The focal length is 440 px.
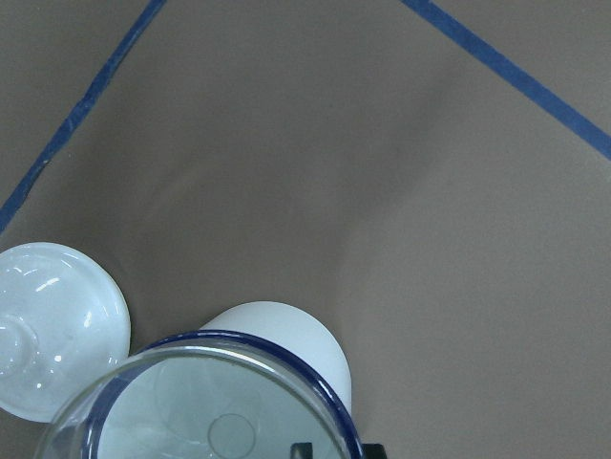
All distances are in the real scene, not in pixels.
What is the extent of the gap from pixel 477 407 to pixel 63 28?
329mm

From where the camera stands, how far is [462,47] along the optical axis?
243 mm

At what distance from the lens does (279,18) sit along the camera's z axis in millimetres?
253

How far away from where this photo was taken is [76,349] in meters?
0.252

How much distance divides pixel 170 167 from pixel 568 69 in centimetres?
22.8

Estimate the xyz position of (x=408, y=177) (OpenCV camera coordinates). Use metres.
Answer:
(0.057, -0.031, 0.248)

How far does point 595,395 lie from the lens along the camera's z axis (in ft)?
0.794

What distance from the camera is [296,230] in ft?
0.839

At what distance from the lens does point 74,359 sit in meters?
0.251

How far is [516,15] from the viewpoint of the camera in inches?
9.44

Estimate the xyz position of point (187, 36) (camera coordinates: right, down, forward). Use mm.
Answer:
(-69, -114, 259)

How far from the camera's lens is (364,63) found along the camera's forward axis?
24.9 cm

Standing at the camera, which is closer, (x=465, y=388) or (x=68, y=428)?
(x=68, y=428)

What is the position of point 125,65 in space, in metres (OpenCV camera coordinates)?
(-0.107, -0.099, 0.264)

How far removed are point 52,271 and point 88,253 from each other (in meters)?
0.021

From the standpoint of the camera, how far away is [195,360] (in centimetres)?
15.8

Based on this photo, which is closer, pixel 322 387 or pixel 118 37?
pixel 322 387

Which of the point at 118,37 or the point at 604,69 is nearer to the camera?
the point at 604,69

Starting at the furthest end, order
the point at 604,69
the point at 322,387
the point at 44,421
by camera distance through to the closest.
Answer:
the point at 44,421 > the point at 604,69 > the point at 322,387

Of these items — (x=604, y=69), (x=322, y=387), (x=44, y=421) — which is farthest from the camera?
(x=44, y=421)

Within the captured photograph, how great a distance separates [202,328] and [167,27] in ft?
0.580

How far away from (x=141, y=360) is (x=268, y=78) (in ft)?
0.558

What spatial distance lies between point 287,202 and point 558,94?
0.518 ft
